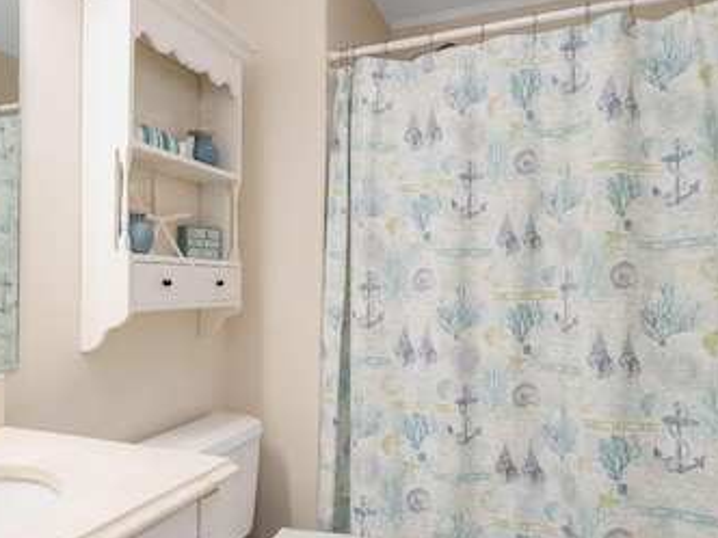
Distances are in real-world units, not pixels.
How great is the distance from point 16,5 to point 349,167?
3.39 ft

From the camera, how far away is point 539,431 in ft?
5.53

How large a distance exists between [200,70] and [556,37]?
1.02 meters

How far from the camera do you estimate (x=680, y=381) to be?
1560 millimetres

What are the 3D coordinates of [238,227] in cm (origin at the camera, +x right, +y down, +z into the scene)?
(-44, -14, 195)

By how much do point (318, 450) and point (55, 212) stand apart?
3.64ft

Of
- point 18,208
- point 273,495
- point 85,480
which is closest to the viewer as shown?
point 85,480

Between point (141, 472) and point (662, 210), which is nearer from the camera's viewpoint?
point (141, 472)

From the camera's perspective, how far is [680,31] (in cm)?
162

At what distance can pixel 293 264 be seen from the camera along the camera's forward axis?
191 cm

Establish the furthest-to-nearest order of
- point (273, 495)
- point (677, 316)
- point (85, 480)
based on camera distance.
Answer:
1. point (273, 495)
2. point (677, 316)
3. point (85, 480)

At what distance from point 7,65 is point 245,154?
90cm

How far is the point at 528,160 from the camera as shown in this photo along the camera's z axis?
1724 millimetres

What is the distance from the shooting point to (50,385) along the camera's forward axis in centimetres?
122

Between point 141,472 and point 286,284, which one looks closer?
point 141,472

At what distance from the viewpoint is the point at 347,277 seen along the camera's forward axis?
1.84 m

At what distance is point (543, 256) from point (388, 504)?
0.89m

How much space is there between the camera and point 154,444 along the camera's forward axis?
4.79 feet

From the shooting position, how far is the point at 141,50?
154 cm

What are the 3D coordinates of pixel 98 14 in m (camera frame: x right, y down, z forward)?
(-0.64, -0.63, 1.31)

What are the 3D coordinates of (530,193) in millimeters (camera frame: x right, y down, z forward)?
(483, -219, 1726)

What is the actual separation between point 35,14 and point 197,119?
0.63 metres
